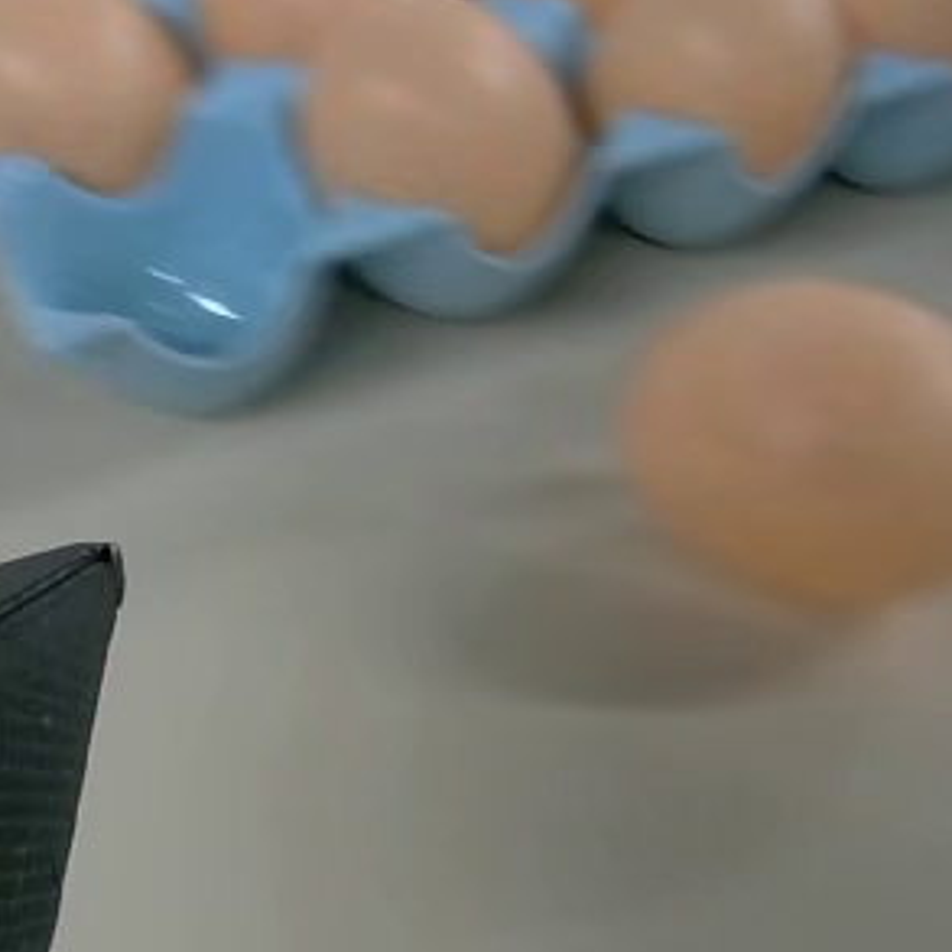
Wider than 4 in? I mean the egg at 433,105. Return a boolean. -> False
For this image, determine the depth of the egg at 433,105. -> 203 mm
